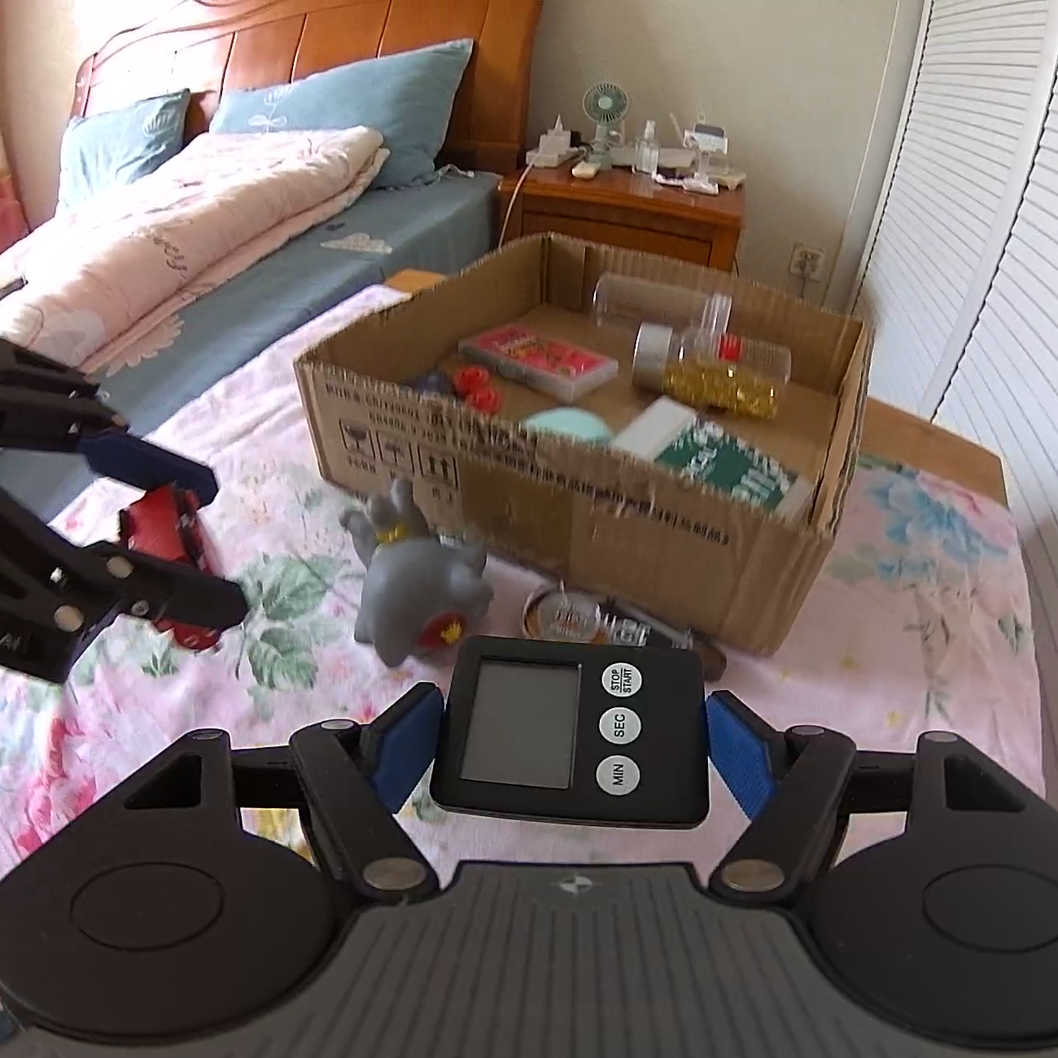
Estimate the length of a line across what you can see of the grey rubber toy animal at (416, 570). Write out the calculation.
True size: about 4.9 cm
Endpoints: (363, 577), (486, 563)
Apparent size = sqrt((486 - 363)^2 + (577 - 563)^2) = 124 px
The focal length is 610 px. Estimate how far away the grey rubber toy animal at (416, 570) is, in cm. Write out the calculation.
Depth = focal length * true size / apparent size = 610 * 4.9 / 124 = 24.1 cm
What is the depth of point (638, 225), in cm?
101.4
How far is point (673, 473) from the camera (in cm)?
20.9
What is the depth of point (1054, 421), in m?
0.418
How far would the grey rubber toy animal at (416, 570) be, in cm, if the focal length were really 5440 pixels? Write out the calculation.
Depth = focal length * true size / apparent size = 5440 * 4.9 / 124 = 215.0 cm
